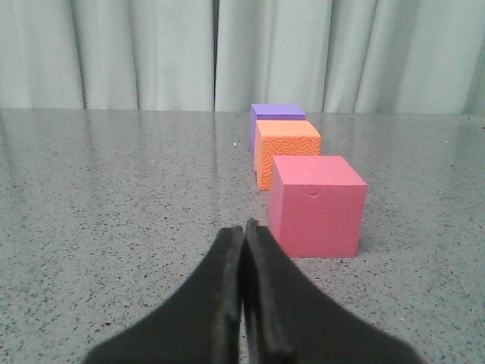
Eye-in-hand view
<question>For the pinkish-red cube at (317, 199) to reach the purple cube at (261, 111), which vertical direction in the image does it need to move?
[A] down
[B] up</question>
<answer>[B]</answer>
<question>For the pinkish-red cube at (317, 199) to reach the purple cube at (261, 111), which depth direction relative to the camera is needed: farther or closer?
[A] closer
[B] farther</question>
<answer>[B]</answer>
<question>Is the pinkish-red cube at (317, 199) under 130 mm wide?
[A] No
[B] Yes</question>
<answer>[B]</answer>
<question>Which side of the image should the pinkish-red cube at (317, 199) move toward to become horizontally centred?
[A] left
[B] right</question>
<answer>[A]</answer>
